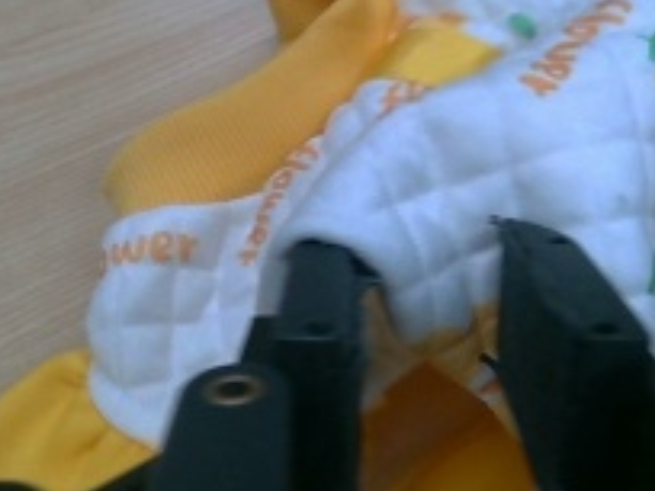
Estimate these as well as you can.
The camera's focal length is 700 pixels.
Query: From where this photo was taken, how far away is point [162, 139]? Answer in a sentence.
Result: From where the picture was taken, point [162, 139] is about 0.163 meters away.
Query: How far away does point [52, 422] sit from the point where this was shot? Answer in a sentence.
Result: From the look of it, point [52, 422] is 0.149 meters from the camera.
Query: In the actual world, point [194, 43] is how far from point [149, 184]? Answer in a sentence.
Result: Taking depth into account, point [194, 43] and point [149, 184] are 0.078 meters apart.
Query: Which is the closer of the two, point [149, 184] or point [194, 43]? Answer in a sentence.
Result: In the comparison between point [149, 184] and point [194, 43], the closer to the camera is point [149, 184].
Query: Relative to the camera, is point [467, 52] nearer than point [338, 412]?
Result: no
Query: Point [52, 422] to point [162, 139], how far? Answer in a sentence.
Result: A string stretched from point [52, 422] to point [162, 139] would measure 0.066 meters.
Query: need distance point [351, 229] to point [338, 412]
Answer in a sentence.
Result: The estimated distance from point [338, 412] to point [351, 229] is 0.027 meters.
